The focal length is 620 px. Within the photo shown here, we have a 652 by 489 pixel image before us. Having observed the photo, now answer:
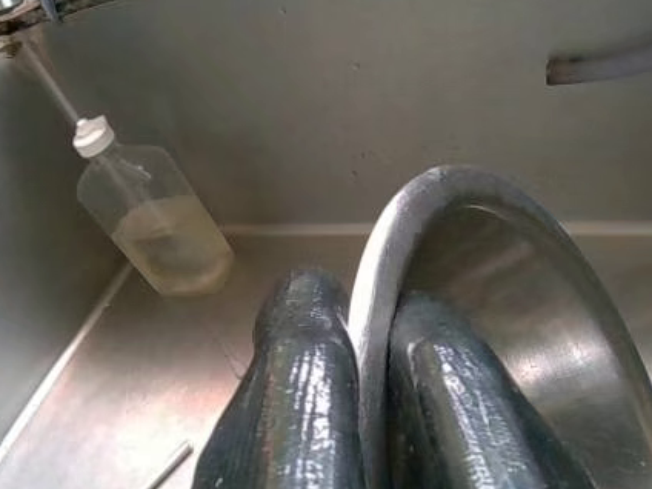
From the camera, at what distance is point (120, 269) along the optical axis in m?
0.569

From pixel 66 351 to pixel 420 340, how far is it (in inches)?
19.98

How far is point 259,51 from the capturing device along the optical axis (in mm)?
414

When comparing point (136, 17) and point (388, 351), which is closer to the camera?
point (388, 351)

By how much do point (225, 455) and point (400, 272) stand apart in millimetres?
42

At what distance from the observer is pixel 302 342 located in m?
0.070

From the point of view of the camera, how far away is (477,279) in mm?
148

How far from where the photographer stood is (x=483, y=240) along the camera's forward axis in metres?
0.143

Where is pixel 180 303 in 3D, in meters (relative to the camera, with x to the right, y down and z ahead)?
(-0.127, 0.052, 0.529)

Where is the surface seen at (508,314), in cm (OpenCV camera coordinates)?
(4.5, 1.8, 15.8)

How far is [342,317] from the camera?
0.257 feet

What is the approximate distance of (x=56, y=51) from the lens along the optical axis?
479 millimetres

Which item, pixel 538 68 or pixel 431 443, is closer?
pixel 431 443

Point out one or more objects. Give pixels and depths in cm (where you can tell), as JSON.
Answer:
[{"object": "clear plastic bottle", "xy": [151, 211]}, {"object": "shiny steel bowl", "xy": [551, 339], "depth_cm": 16.4}]

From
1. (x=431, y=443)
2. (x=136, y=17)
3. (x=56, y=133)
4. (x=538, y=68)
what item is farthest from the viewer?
(x=56, y=133)

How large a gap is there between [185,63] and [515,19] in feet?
0.733

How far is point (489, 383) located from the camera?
2.69 inches

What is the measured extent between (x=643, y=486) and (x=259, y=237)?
418 mm
